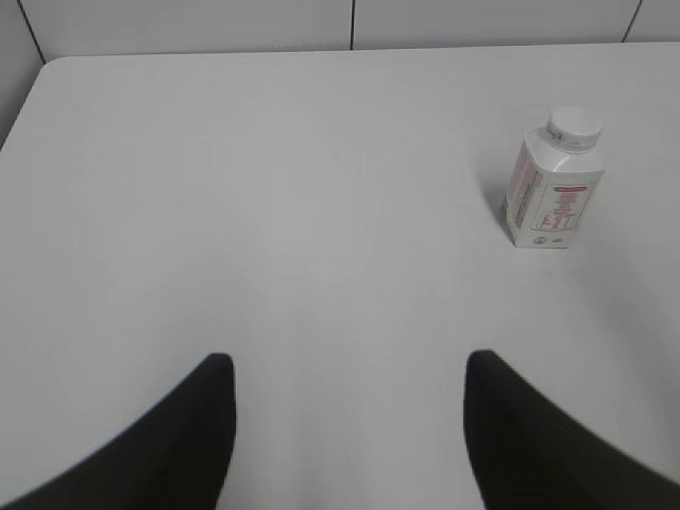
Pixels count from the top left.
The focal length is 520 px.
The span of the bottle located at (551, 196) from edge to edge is 0.065 metres.
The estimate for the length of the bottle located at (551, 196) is 0.117 metres.
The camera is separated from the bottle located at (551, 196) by 0.398 metres.
